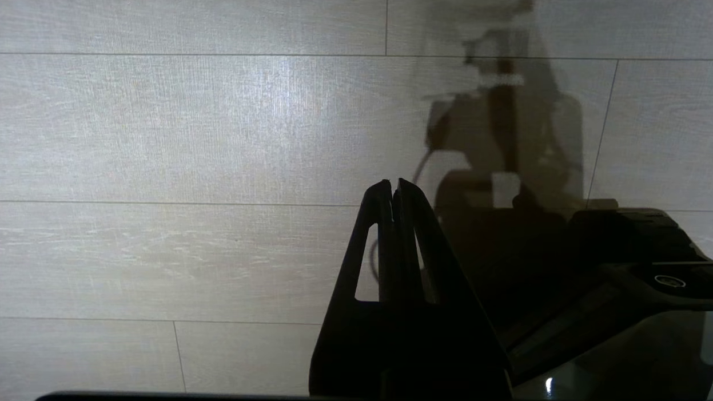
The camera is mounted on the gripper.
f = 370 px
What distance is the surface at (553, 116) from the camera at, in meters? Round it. About 0.48 m
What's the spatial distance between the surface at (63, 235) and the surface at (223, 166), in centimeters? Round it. About 27 cm
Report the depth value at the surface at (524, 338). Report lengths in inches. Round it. About 14 in
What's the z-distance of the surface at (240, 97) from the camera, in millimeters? About 481 mm
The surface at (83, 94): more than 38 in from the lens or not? No
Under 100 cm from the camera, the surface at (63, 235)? Yes
